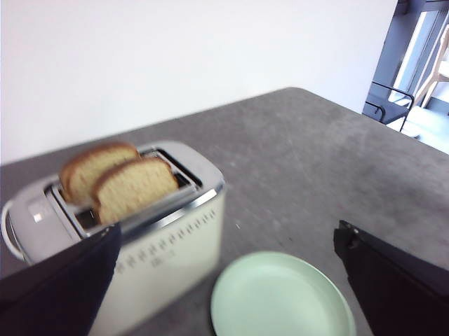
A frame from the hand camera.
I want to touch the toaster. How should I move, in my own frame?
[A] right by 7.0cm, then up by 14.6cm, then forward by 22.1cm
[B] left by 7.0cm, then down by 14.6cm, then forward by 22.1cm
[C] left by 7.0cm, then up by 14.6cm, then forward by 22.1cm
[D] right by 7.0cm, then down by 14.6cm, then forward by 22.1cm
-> [B] left by 7.0cm, then down by 14.6cm, then forward by 22.1cm
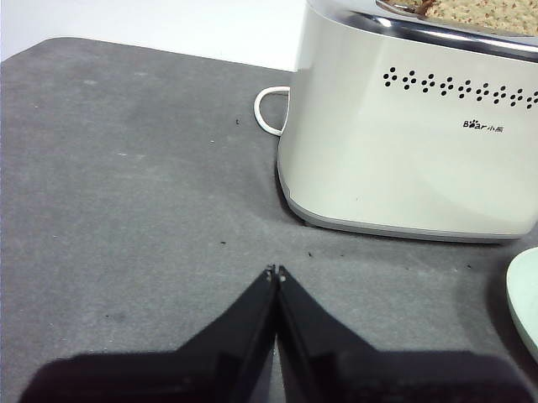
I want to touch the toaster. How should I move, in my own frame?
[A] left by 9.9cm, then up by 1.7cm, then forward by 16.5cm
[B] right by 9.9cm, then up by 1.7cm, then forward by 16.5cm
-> [B] right by 9.9cm, then up by 1.7cm, then forward by 16.5cm
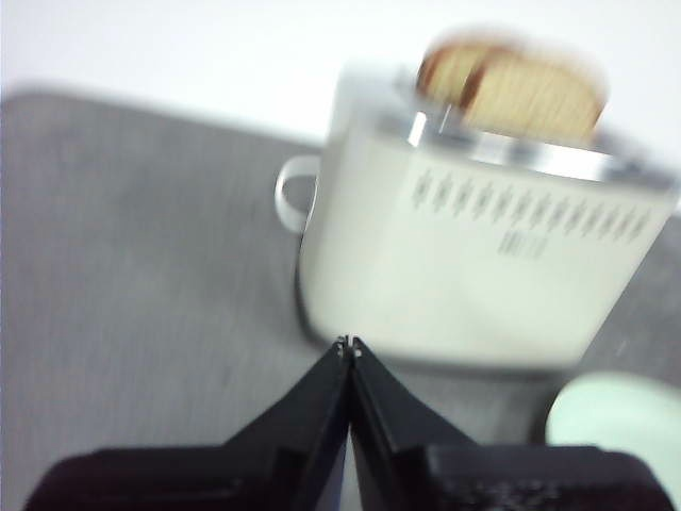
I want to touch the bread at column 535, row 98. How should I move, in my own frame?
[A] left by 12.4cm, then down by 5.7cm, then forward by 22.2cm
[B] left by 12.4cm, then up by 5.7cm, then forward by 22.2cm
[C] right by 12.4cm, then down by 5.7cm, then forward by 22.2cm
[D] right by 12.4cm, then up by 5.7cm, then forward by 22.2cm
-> [D] right by 12.4cm, then up by 5.7cm, then forward by 22.2cm
